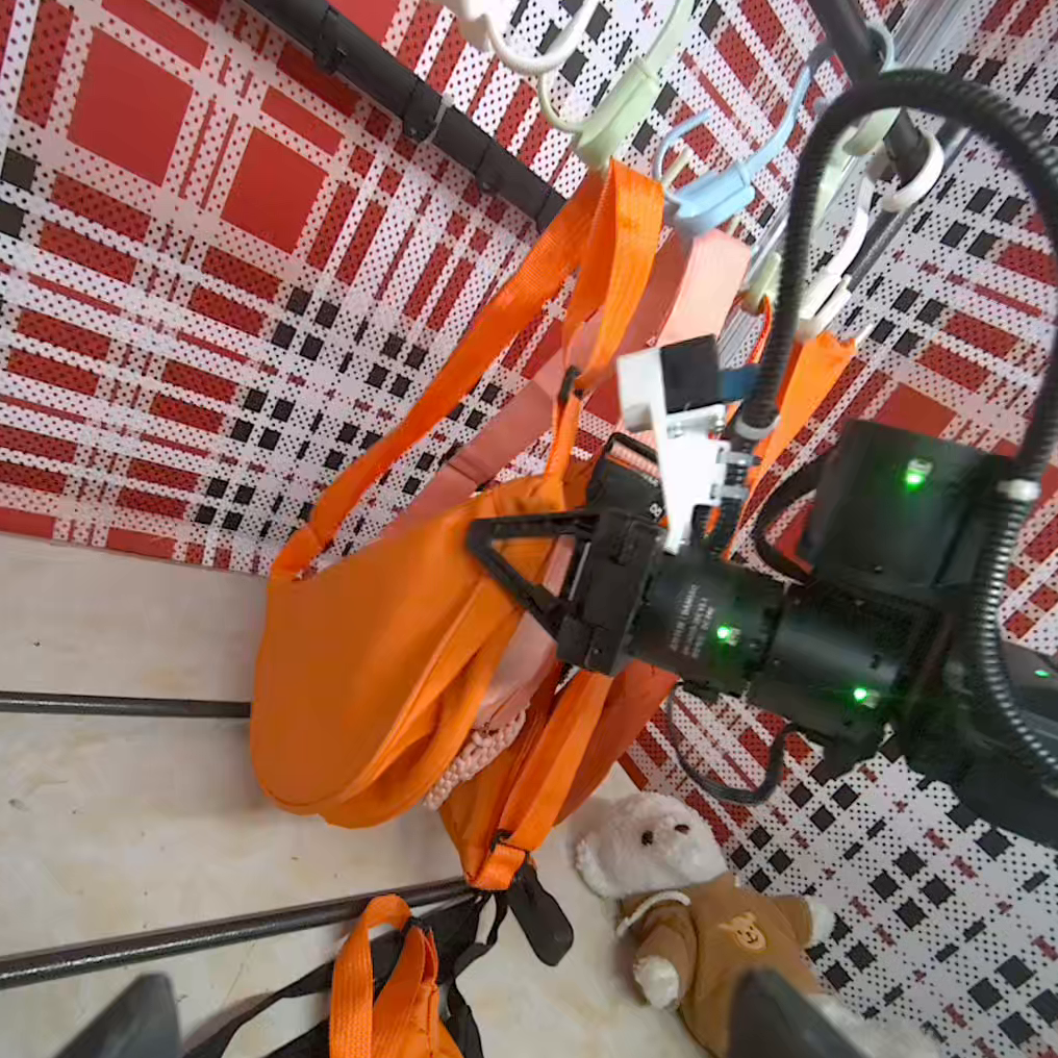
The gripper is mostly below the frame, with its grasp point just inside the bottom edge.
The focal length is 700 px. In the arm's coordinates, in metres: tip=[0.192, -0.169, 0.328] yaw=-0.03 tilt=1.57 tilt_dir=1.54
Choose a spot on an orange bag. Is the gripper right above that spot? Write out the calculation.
Orange bag: at (389, 632)
Spot straight below the gripper: below the picture
Offset right in the picture ≈ 0.018 m
Offset up in the picture ≈ 0.286 m
Picture right, in the arm's axes = (cos(yaw), sin(yaw)) = (cos(-0.03), sin(-0.03)) = (1.000, -0.030)
Picture up, in the arm's axes = (-sin(yaw), cos(yaw)) = (0.030, 1.000)
Move = offset right × picture right + offset up × picture up = 0.018 × (1.000, -0.030) + 0.286 × (0.030, 1.000) = (0.027, 0.285) m
New position = tip + move = (0.192, -0.169) + (0.027, 0.285) = (0.219, 0.116) m
Length of the move = √(0.027² + 0.285²) = 0.286 m
Lined up (within 0.02 m)? 0.286 ≥ 0.02, so no
